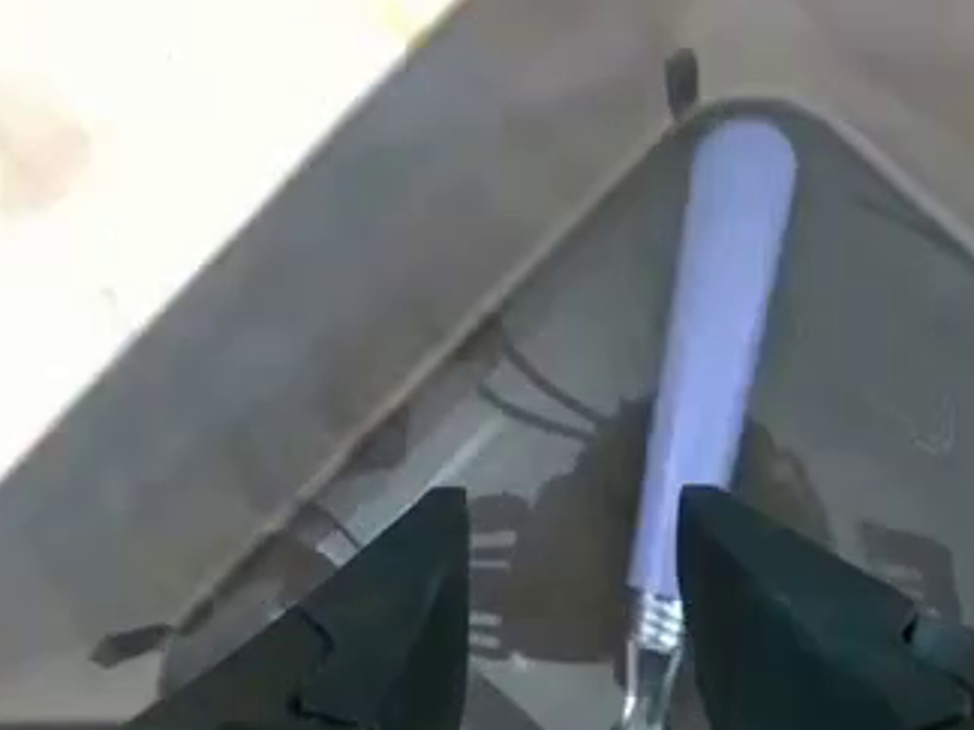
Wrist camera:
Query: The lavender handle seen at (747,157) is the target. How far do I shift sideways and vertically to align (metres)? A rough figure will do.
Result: right: 0.04; up: 0.03
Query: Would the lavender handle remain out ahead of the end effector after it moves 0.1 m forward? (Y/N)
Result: N
